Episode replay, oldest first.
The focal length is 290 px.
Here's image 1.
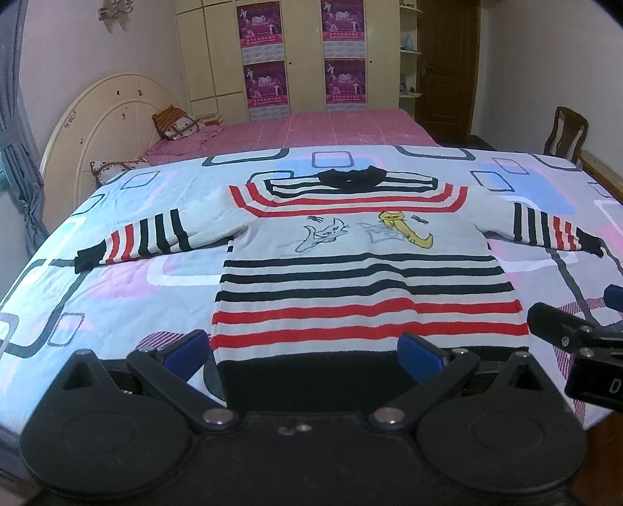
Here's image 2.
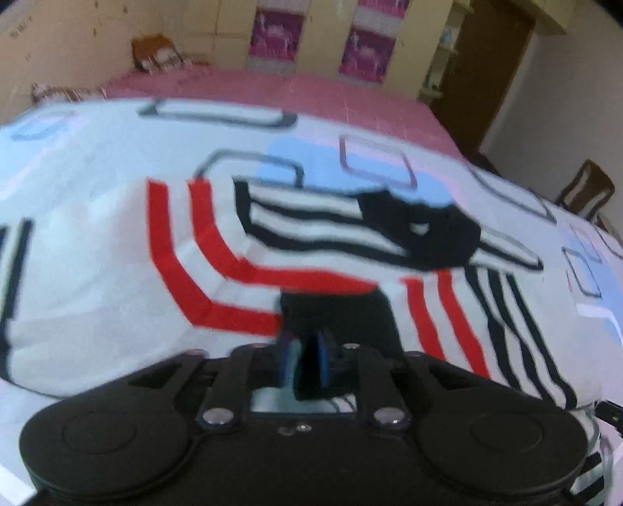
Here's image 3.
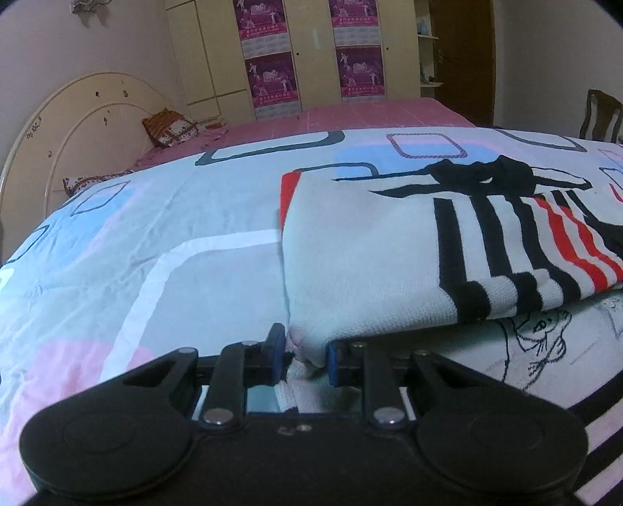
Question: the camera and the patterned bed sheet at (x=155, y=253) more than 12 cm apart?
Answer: Yep

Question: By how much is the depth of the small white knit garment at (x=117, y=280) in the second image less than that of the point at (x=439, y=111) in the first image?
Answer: 259.0 cm

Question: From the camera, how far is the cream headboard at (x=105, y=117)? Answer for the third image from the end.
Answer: 115.0 cm

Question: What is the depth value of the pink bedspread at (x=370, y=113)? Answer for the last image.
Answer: 140.9 cm

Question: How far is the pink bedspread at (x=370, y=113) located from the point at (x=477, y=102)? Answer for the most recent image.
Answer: 203.4 cm

